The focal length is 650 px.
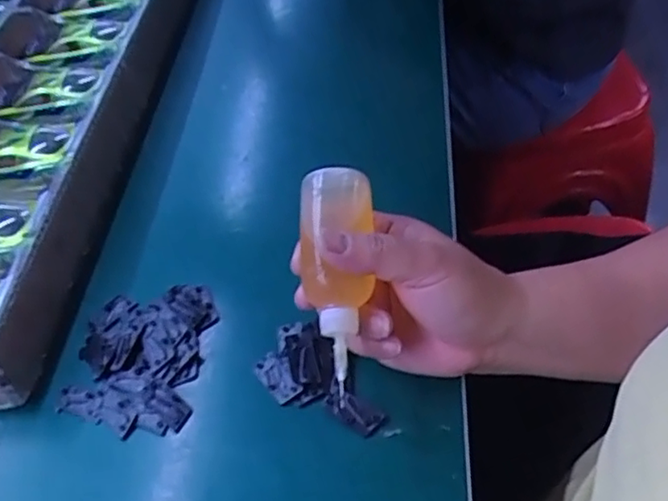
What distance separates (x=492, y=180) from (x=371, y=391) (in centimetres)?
56.9

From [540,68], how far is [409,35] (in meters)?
0.31

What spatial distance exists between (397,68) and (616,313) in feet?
2.55

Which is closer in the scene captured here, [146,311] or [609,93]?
[146,311]

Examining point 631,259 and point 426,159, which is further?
point 426,159

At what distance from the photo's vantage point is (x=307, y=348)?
15.54 inches

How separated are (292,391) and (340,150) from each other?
0.78m

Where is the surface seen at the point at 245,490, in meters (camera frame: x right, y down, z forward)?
(-0.049, 0.132, 0.357)

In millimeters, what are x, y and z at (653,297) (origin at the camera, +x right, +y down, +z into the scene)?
(180, 27, 365)

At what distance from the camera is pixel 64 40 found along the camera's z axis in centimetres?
62.5

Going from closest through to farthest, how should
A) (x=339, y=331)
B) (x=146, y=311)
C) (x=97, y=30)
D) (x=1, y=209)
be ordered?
(x=339, y=331) < (x=146, y=311) < (x=1, y=209) < (x=97, y=30)

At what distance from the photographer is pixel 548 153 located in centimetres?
88.6

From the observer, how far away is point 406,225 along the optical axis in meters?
0.36

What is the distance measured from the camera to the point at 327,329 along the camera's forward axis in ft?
1.10

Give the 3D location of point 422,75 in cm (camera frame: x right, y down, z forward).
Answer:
(15.5, -30.9, 114.2)

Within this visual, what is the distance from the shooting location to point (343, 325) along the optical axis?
33.6 centimetres

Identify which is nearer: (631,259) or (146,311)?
(631,259)

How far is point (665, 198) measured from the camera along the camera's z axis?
1.59 m

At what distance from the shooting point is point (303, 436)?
37.2 cm

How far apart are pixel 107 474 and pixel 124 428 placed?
0.090ft

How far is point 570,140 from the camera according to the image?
880 millimetres

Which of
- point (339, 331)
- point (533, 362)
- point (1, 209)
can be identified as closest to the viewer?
point (339, 331)

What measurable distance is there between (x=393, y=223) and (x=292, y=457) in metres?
0.14
